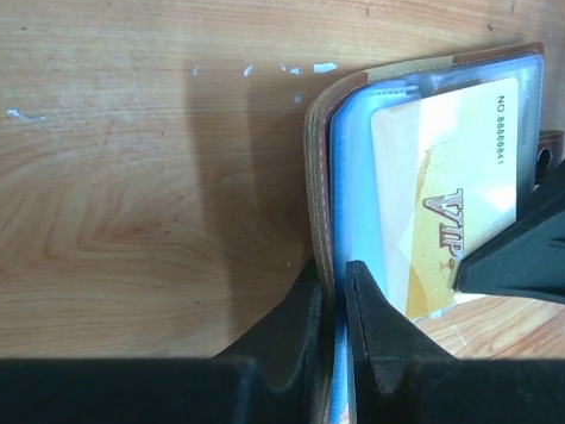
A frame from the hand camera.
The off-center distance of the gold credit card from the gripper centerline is 3.5 cm right.
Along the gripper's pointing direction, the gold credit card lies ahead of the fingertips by 4.8 cm.
